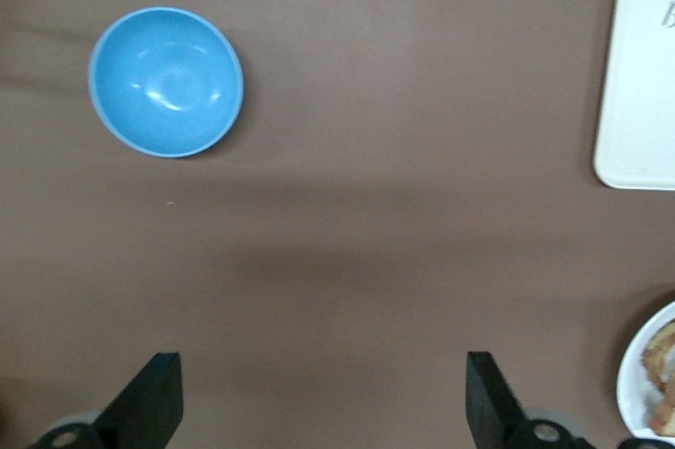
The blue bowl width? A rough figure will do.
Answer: 136 millimetres
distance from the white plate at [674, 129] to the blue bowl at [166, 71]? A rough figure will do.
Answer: 551 millimetres
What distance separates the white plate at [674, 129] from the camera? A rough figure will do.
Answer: 539 millimetres
